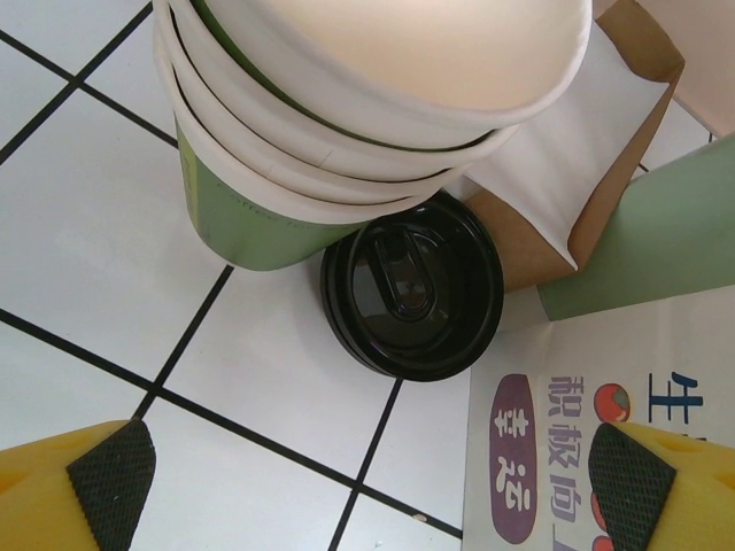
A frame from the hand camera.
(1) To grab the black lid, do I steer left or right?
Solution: Right.
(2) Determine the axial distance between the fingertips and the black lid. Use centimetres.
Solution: 13.0 cm.
